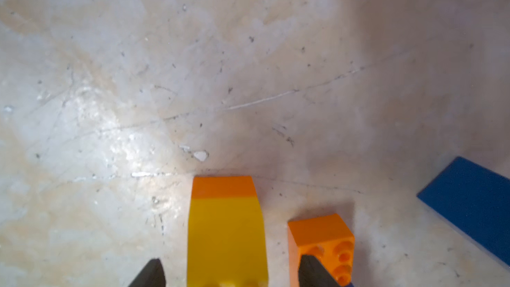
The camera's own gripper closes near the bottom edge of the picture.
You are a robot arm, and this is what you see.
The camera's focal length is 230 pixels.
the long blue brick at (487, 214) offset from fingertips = right: 0.12 m, up: 0.01 m, forward: 0.02 m
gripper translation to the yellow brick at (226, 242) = left: 0.00 m, up: 0.01 m, forward: 0.01 m
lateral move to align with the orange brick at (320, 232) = right: 0.05 m
